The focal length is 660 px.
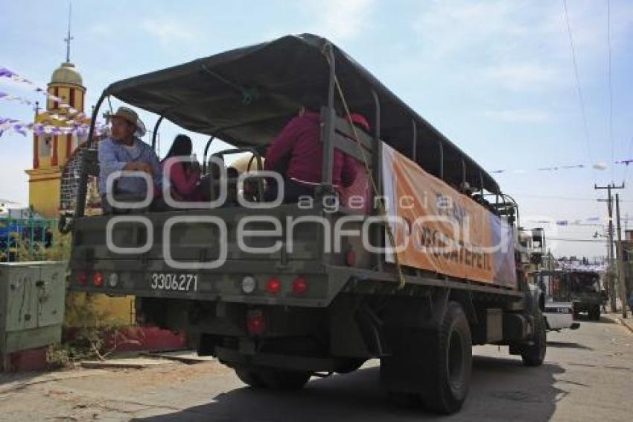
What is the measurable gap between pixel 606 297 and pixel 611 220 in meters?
9.48

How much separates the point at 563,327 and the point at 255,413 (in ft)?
47.6

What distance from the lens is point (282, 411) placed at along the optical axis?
6.71m

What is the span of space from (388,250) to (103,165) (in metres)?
2.81

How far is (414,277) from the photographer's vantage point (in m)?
5.80

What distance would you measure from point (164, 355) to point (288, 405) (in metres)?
3.96

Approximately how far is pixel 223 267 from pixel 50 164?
19.1 metres

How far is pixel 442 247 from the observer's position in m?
6.77

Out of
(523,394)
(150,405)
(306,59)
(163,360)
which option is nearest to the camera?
(306,59)

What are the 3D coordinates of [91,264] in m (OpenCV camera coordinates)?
(-2.00, 0.48, 5.88)

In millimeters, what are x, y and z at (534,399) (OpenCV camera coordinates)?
(2602, 2246, 7867)

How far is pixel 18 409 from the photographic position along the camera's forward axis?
6516 mm

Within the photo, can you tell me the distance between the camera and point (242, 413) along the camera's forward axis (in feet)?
21.5

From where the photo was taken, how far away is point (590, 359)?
44.1 ft

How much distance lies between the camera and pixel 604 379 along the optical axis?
33.2 ft

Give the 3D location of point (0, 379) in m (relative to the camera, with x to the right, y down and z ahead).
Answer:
(-3.83, 2.03, 7.97)

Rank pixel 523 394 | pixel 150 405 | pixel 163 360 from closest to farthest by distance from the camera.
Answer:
1. pixel 150 405
2. pixel 523 394
3. pixel 163 360

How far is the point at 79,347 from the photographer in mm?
9695

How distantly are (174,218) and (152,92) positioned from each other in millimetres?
1615

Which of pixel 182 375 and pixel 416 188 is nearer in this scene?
pixel 416 188

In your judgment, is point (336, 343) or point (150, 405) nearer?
point (336, 343)

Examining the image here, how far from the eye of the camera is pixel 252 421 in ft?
20.3

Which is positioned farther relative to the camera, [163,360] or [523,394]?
[163,360]
